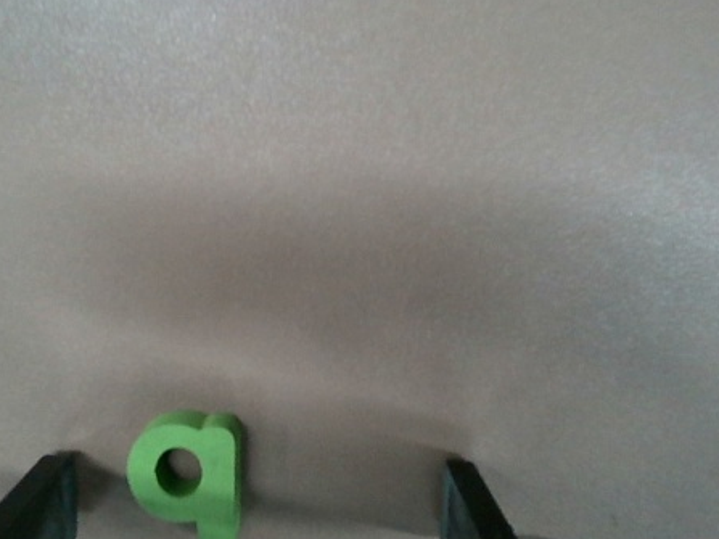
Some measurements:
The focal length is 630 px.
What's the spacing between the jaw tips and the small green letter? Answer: 2.8 centimetres
